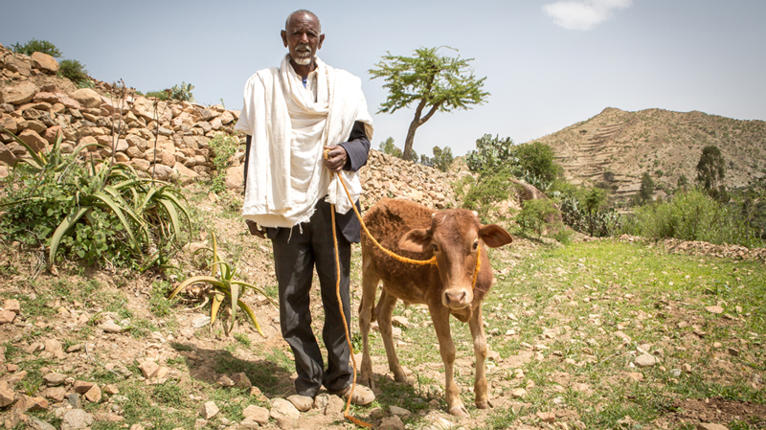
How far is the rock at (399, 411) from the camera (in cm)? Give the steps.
Edge pixels: (388, 409), (411, 413)
Physical size: about 18.6 cm
Size in the image = sqrt((411 - 388)^2 + (413 - 409)^2) = 23 px
Focal length: about 430 px
Depth = focal length * physical size / size in the image = 430 * 18.6 / 23 = 347.7 cm
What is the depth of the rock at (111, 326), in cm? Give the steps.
Edge pixels: (100, 325), (122, 328)
Physical size: about 19.8 cm
Size in the image = sqrt((122 - 100)^2 + (328 - 325)^2) = 22 px
Depth = focal length * physical size / size in the image = 430 * 19.8 / 22 = 387.0 cm
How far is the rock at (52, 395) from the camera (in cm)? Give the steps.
Edge pixels: (42, 393), (66, 391)
Physical size: about 16.7 cm
Size in the image = sqrt((66 - 42)^2 + (393 - 391)^2) = 24 px
Depth = focal length * physical size / size in the image = 430 * 16.7 / 24 = 299.2 cm
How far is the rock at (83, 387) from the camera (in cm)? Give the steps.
Edge pixels: (74, 382), (93, 386)
Physical size: about 13.8 cm
Size in the image = sqrt((93 - 74)^2 + (386 - 382)^2) = 19 px
Depth = focal length * physical size / size in the image = 430 * 13.8 / 19 = 312.3 cm
